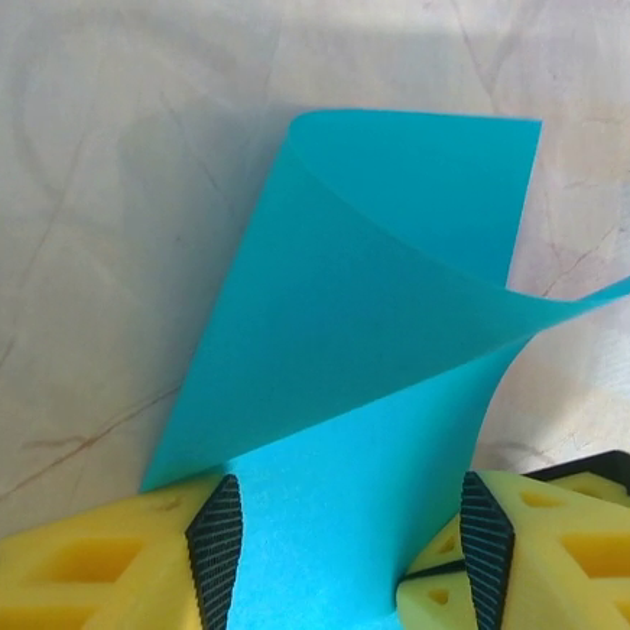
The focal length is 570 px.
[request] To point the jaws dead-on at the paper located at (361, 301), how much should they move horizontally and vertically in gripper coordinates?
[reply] right by 0.3cm, up by 2.7cm
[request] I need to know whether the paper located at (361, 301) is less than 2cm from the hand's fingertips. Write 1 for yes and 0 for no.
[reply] 0
